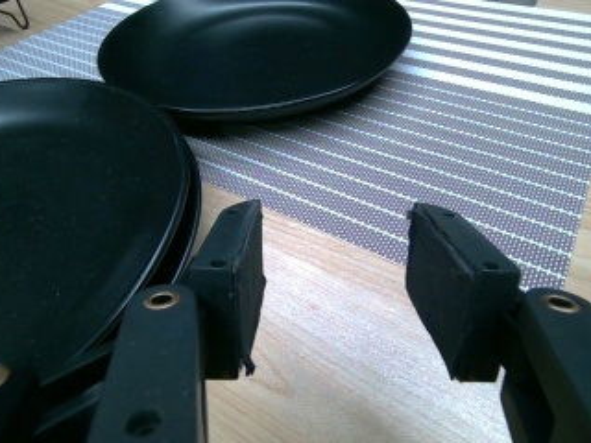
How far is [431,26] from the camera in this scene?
12.47 inches

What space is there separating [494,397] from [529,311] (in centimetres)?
8.1

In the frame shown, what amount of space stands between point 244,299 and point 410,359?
0.09m

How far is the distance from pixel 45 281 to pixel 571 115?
278 millimetres

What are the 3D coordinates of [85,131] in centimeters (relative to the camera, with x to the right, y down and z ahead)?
(-11.2, -4.8, 21.6)

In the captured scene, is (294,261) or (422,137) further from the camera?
(422,137)

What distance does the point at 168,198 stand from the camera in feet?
0.52

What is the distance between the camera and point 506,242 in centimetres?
16.9

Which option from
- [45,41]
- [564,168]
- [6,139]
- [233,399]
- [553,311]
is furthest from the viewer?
[45,41]

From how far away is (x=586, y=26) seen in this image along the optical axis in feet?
0.97

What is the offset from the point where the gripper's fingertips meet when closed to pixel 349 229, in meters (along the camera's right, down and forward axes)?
(0.014, -0.003, 0.069)

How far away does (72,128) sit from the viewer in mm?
218

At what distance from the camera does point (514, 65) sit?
0.874 ft

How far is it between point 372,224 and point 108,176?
12.7cm

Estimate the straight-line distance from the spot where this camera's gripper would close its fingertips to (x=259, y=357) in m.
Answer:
0.06

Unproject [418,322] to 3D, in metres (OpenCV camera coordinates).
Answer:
(0.046, 0.038, 0.149)

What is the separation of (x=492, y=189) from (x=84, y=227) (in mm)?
188

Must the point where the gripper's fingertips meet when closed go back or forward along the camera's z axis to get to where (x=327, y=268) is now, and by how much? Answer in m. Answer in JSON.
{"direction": "forward", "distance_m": 0.057}

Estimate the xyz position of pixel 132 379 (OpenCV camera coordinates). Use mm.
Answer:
(-22, 21, 54)

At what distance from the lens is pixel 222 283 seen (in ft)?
0.24

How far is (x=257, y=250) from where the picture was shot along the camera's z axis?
99 millimetres

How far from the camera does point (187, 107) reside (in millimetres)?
212

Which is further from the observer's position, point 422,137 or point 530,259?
point 422,137

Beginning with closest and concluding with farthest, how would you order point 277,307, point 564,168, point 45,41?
point 277,307 < point 564,168 < point 45,41

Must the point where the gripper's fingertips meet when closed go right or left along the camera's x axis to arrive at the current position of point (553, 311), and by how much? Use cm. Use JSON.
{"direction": "right", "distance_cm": 3.1}

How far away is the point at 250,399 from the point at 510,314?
0.10 m

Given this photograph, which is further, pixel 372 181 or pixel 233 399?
pixel 372 181
